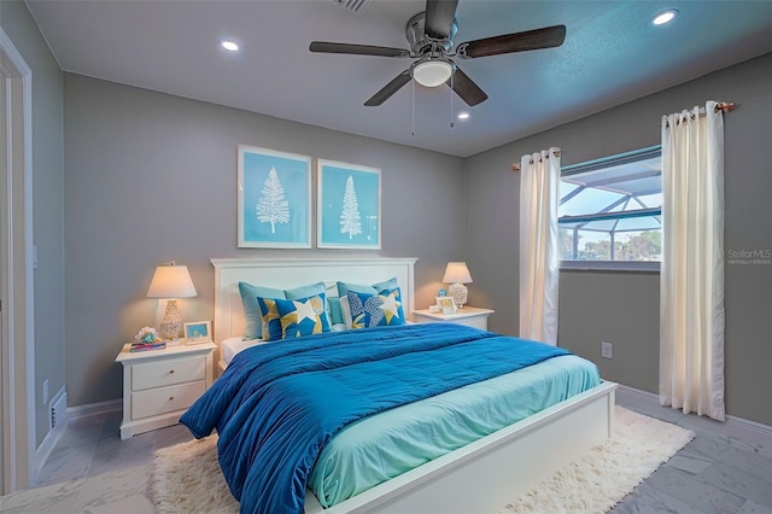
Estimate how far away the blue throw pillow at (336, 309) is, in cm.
317.7
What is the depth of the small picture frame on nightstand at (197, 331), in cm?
277.3
